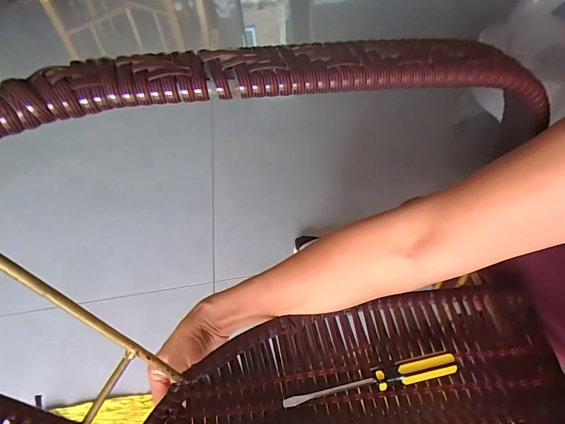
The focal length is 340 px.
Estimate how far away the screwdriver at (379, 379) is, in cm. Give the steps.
Edges: (281, 404), (456, 360)
Actual size across the view ≈ 15.0 cm
Size in pixels = sqrt((456 - 281)^2 + (404 - 360)^2) = 180 px
Depth = focal length * actual size / size in pixels = 340 * 15.0 / 180 = 28.3 cm
